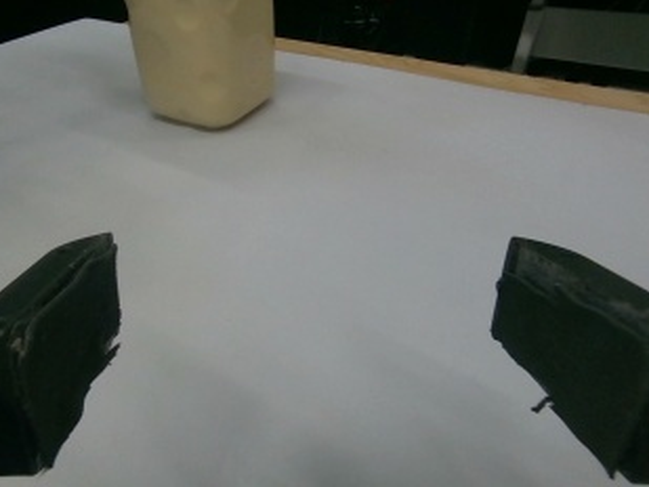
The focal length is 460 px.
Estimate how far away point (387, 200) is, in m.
0.26
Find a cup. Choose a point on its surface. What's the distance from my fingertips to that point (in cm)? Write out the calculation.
Where the fingertips would meet: at (296, 261), depth ≈ 11.2 cm
Cup: at (204, 51), depth ≈ 29.0 cm
Ahead = object depth - fingertip depth = 29.0 - 11.2 = 17.8 cm
Right of the fingertips ≈ -4.4 cm
Down from the fingertips ≈ -12.3 cm
Straight-line distance = √(ahead² + right² + down²) = √(17.8² + (-4.4)² + (-12.3)²) = 22.1 cm
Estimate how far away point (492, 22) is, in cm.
146.2
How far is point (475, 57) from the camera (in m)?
1.53
